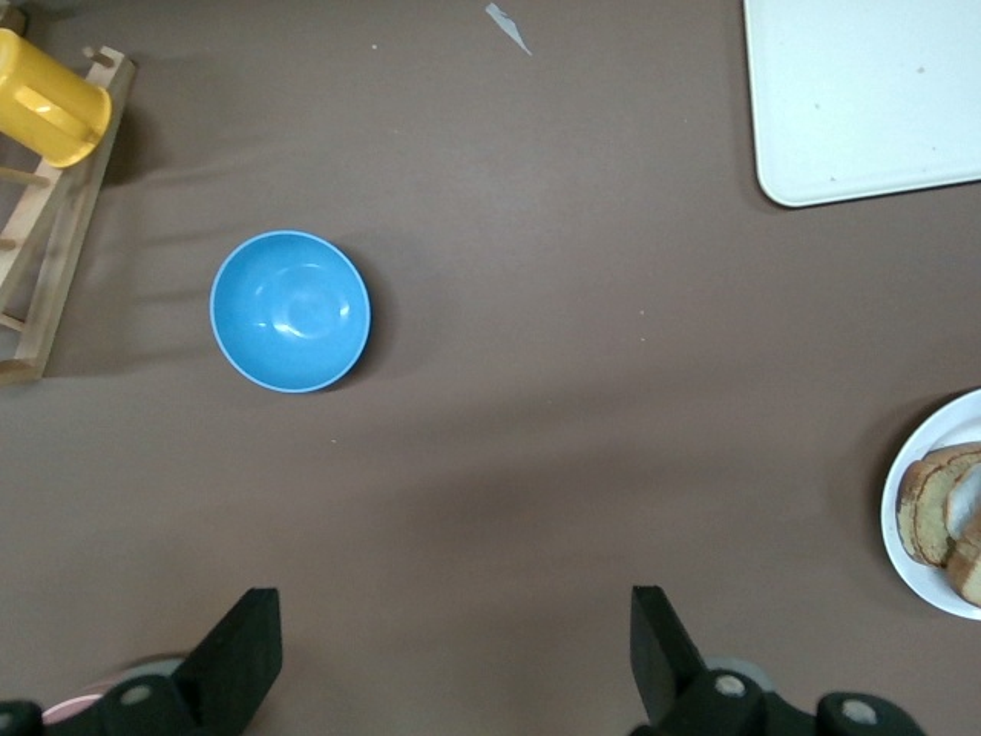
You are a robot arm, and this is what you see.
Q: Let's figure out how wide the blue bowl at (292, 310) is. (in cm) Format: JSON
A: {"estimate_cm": 13.2}
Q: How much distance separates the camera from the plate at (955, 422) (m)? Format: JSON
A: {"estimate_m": 0.532}
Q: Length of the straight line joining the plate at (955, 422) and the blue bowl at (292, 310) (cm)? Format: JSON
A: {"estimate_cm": 60.8}
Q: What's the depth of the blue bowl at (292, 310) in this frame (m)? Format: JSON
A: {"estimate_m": 0.535}
